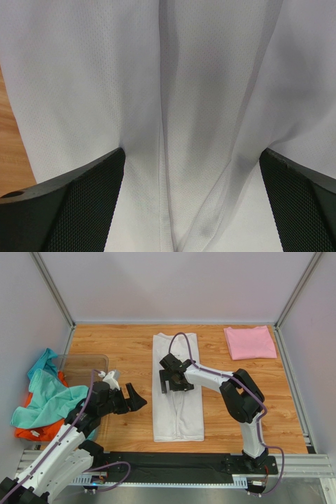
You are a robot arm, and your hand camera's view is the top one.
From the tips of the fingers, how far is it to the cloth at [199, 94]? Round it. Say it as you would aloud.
four centimetres
